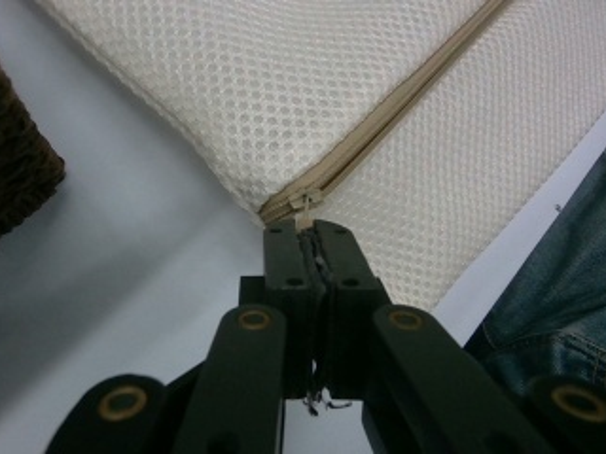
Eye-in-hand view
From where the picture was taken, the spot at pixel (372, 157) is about 153 millimeters away.
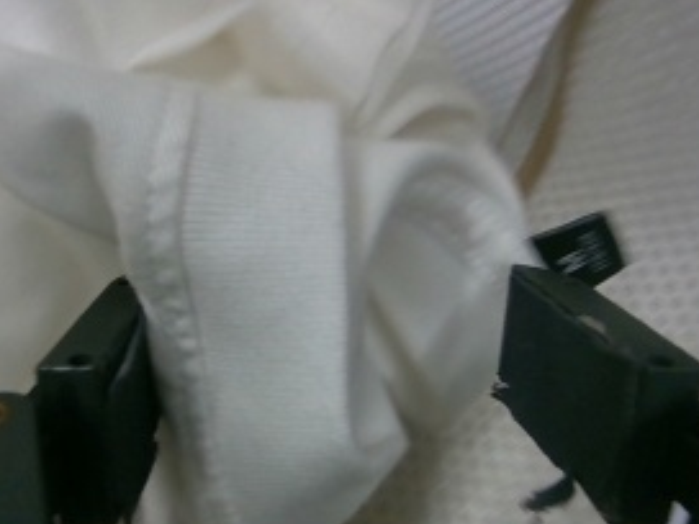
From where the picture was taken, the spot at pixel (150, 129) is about 79 millimeters away.
